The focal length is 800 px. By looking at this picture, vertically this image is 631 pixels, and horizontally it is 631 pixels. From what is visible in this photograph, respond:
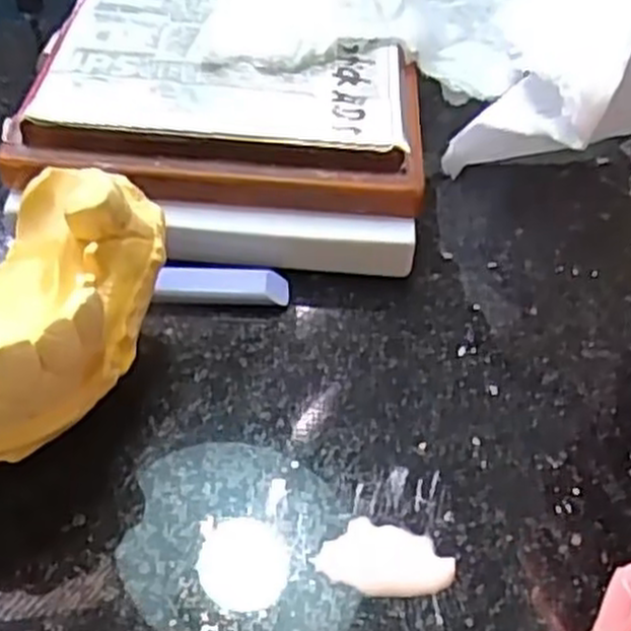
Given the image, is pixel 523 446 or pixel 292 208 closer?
pixel 523 446

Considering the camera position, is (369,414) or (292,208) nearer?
(369,414)

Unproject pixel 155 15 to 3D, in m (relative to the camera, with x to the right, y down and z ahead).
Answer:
(-0.042, -0.078, 0.224)

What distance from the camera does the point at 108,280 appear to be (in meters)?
0.15

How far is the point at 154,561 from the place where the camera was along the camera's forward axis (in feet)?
0.45

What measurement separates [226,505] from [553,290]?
0.314 feet

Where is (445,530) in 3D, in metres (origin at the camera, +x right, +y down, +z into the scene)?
(0.024, 0.040, 0.145)

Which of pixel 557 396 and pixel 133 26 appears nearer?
pixel 557 396

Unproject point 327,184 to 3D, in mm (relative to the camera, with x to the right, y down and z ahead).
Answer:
(3, -29, 187)

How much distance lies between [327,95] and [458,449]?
0.09 meters

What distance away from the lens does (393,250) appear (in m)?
0.19

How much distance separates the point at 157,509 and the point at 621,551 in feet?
0.28

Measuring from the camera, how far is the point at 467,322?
183 mm

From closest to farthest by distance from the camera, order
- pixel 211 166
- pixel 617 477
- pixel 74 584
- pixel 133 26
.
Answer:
pixel 74 584
pixel 617 477
pixel 211 166
pixel 133 26

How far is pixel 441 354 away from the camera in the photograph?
0.579 feet

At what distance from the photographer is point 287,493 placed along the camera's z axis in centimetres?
14.9

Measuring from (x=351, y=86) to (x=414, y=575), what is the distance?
0.12 meters

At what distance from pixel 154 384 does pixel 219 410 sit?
0.050 ft

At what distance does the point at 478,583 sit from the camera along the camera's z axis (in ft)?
0.45

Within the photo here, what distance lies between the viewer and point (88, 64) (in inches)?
8.15

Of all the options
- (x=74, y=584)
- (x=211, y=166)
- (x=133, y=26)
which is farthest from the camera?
(x=133, y=26)

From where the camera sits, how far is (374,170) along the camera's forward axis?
0.618 ft

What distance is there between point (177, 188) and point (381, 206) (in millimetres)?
47
